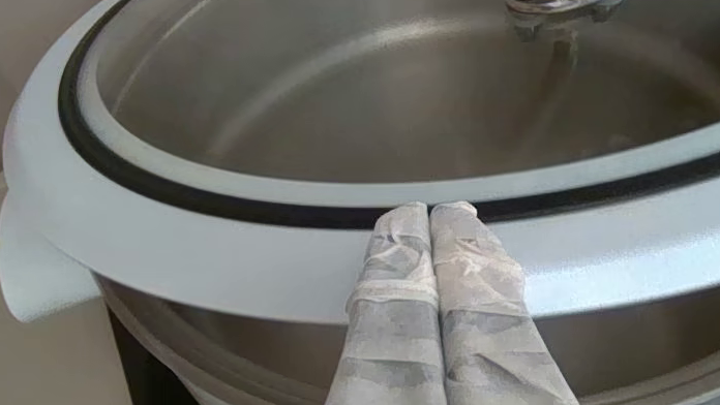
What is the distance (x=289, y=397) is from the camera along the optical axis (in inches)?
7.70

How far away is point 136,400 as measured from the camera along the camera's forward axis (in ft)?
1.10

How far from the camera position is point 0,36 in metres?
0.40

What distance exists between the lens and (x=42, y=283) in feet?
0.89

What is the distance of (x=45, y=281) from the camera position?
27.2 centimetres

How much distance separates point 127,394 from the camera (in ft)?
1.12

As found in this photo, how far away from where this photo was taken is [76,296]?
0.27 m

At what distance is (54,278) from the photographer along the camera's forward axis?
0.27 meters

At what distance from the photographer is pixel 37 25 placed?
0.40 m
